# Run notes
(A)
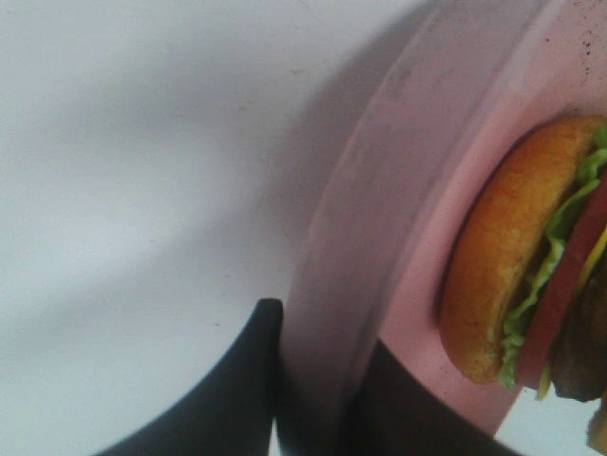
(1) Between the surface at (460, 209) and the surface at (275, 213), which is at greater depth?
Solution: the surface at (275, 213)
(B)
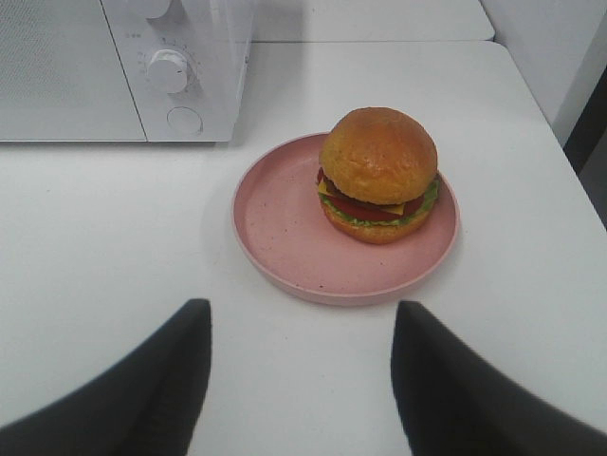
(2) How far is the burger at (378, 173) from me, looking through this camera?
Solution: approximately 15.5 in
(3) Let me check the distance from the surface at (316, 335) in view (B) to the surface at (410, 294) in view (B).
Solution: approximately 3.6 in
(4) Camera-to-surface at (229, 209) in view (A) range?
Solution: approximately 6.9 in
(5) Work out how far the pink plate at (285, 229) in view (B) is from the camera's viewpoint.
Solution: approximately 18.3 in
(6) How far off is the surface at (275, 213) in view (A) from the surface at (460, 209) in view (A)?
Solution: approximately 2.7 in
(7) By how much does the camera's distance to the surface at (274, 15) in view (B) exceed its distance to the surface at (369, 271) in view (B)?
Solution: approximately 12.9 in
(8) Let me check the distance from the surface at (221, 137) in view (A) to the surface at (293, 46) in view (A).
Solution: approximately 1.6 in
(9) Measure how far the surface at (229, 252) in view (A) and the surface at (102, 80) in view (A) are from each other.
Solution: approximately 2.9 in
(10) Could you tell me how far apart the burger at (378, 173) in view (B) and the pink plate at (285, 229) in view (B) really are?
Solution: approximately 4.6 in
